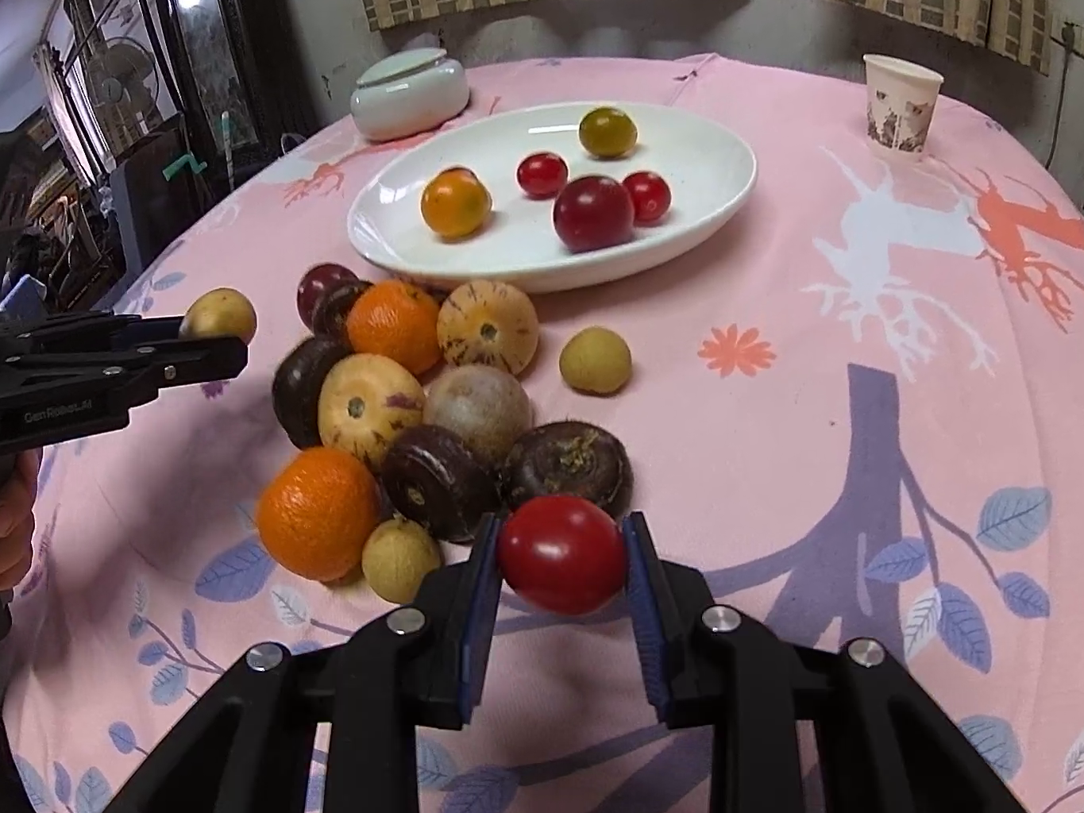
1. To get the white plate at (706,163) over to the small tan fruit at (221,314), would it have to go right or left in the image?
Left.
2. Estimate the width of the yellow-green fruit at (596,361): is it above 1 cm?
Yes.
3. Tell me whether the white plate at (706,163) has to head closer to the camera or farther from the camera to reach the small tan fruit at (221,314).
Closer.
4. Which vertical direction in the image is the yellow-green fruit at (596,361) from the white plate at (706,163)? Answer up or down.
Down.
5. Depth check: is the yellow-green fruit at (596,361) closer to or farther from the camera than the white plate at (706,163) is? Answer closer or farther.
Closer.
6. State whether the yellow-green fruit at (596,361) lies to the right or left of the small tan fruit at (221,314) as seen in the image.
Right.
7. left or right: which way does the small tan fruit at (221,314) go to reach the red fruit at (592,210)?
Right.
